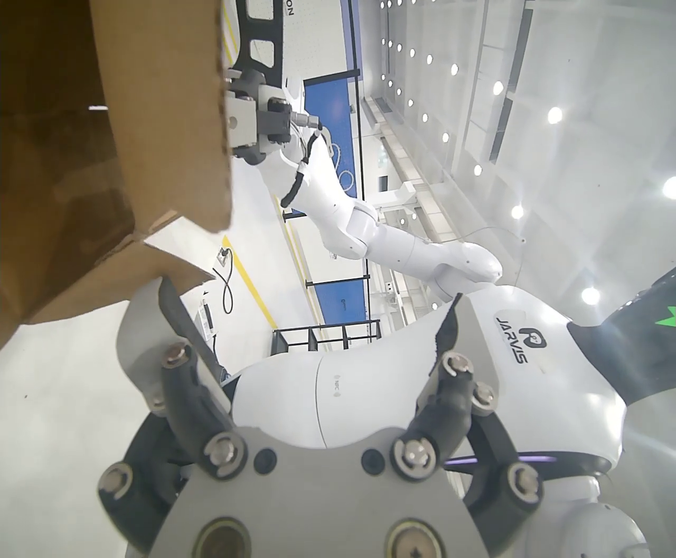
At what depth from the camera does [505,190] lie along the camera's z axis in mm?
4413

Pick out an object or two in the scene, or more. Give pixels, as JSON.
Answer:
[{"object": "carton", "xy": [63, 158]}]

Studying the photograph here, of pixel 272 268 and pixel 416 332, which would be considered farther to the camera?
pixel 272 268

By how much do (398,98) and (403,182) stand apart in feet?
7.360

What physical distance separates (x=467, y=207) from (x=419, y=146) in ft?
7.295

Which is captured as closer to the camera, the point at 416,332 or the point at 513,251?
the point at 416,332

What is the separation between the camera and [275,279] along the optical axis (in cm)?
299.6

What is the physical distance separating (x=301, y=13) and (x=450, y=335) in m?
3.093

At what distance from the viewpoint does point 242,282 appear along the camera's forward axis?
2.087 m

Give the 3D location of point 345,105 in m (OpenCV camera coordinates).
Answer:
(0.232, -1.853, 2.578)

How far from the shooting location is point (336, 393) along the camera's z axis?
1.433 feet

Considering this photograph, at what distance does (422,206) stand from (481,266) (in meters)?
6.063

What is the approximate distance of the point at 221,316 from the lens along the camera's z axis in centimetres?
169.2

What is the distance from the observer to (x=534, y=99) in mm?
3500

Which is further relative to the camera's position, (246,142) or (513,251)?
(513,251)

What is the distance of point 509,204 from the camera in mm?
4393

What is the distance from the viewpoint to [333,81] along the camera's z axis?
2.418 metres

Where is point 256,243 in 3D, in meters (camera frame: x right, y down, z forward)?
(-0.661, -0.394, 2.511)
